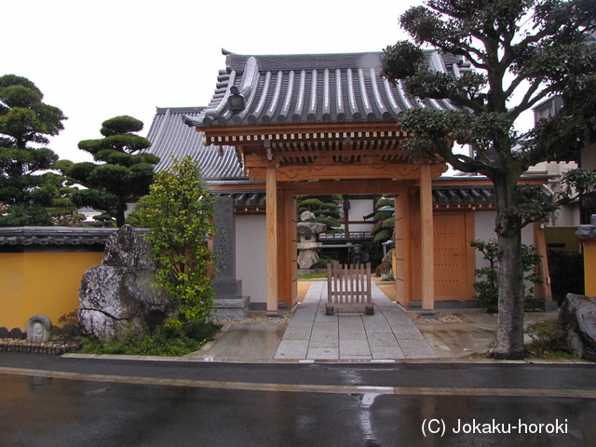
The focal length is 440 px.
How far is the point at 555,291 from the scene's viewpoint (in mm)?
10789

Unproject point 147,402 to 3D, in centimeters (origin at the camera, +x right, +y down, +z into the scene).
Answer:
(-175, 208, 513)

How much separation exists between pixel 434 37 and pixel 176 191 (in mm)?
4860

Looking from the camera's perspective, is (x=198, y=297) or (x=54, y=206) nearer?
(x=198, y=297)

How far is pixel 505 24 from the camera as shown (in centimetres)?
627

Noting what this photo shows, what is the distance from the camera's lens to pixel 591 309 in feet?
21.4

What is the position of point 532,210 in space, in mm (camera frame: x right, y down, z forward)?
(3274, -176, 6168)

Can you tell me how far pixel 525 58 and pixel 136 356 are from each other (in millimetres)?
7598

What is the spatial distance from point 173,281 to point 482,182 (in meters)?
7.76

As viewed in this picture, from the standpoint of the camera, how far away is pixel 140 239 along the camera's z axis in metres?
7.87

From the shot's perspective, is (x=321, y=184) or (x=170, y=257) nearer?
(x=170, y=257)

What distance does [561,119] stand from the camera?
6344 millimetres

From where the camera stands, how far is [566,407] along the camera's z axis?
476cm

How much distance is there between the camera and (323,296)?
13.6 meters

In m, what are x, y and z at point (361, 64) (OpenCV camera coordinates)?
(1.75, -4.36, 12.11)

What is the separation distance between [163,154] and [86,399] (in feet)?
56.3

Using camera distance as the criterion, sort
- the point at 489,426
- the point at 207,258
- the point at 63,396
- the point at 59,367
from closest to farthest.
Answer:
the point at 489,426 < the point at 63,396 < the point at 59,367 < the point at 207,258

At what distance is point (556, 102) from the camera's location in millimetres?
13938

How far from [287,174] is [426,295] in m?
3.95

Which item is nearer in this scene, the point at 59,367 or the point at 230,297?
the point at 59,367

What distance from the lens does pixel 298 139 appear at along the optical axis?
29.2 feet

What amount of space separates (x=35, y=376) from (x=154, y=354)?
165cm

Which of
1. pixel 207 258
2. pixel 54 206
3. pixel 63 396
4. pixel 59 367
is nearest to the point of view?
pixel 63 396
